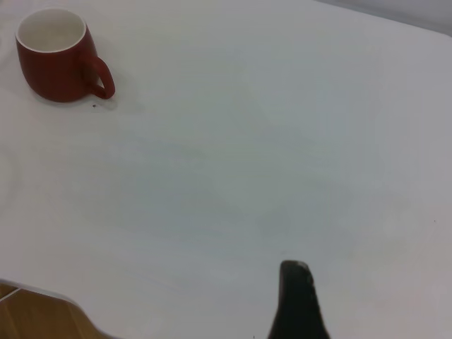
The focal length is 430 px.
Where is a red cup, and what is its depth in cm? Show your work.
Pixel: (53, 67)
Edges: (25, 78), (94, 44)
Apparent size = √((94 − 25)² + (78 − 44)²) = 77 px
Physical size ≈ 9.4 cm
Distance from the camera = focal length × physical size ÷ apparent size = 430 × 9.4 ÷ 77 = 52.5 cm
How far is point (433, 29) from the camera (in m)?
0.712
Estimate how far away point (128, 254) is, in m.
0.472
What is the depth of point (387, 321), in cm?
46.0
